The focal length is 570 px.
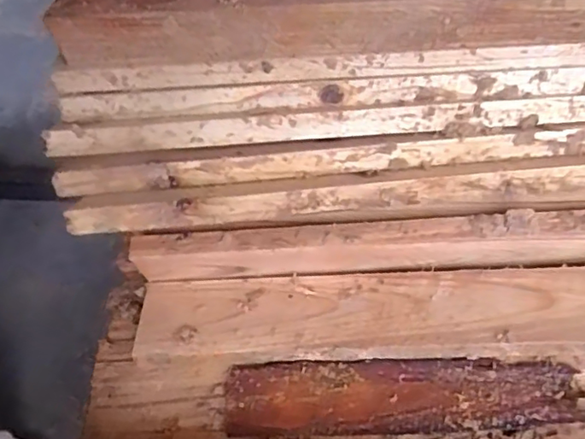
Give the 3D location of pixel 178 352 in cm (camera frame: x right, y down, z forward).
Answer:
(-8.8, 10.3, 45.0)

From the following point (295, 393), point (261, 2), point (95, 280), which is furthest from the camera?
point (95, 280)

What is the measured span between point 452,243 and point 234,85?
20.6cm

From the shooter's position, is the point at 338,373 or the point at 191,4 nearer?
the point at 191,4

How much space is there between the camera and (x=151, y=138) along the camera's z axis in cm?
41.4

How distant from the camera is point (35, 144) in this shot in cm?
122.6

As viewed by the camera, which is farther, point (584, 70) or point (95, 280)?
point (95, 280)

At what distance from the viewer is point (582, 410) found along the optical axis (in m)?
0.401

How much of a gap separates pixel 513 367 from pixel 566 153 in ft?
0.538

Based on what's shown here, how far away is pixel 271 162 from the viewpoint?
1.345 ft

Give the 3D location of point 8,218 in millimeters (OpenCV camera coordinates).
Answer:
(-527, -3, 1092)

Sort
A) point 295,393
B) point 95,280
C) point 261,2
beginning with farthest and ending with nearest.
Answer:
point 95,280
point 295,393
point 261,2

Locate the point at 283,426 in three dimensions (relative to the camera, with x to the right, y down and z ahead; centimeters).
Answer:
(-0.6, 15.1, 41.8)

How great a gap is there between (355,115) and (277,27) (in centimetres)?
8.1

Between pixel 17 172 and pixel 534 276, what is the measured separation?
3.353ft

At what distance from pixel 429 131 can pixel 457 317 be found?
0.147 metres

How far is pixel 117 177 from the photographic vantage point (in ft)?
1.402

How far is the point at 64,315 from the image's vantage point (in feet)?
3.238

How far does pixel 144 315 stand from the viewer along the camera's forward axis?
0.480 metres

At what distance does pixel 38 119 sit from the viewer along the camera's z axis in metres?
1.256

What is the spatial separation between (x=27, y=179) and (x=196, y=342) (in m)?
0.831

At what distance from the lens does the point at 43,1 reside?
4.836 ft

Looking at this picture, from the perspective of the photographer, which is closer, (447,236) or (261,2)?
(261,2)
